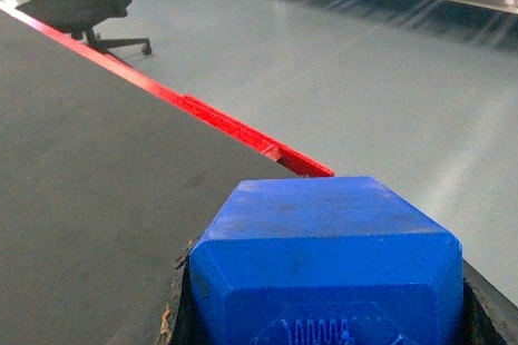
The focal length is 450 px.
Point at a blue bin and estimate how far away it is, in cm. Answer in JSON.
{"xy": [328, 266], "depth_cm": 7.0}
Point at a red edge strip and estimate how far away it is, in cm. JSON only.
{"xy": [246, 135], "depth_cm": 69.8}
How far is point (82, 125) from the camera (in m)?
0.751
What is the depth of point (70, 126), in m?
0.750
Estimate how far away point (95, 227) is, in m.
0.559
